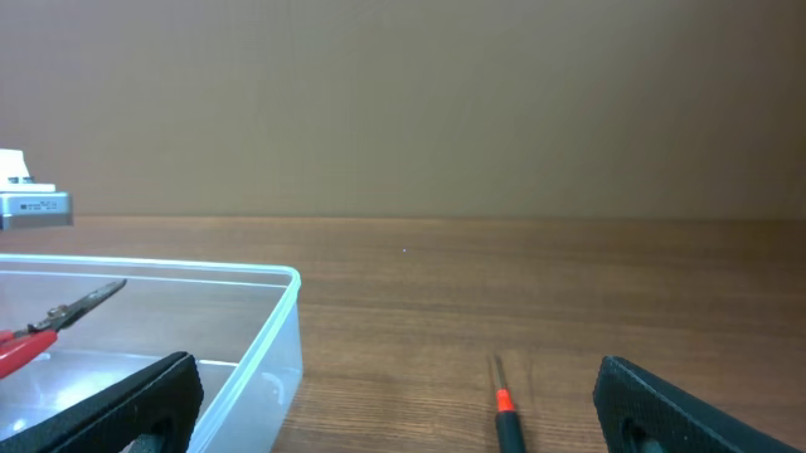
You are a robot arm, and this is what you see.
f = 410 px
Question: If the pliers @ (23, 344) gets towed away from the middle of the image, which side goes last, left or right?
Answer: Right

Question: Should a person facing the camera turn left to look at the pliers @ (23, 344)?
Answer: No

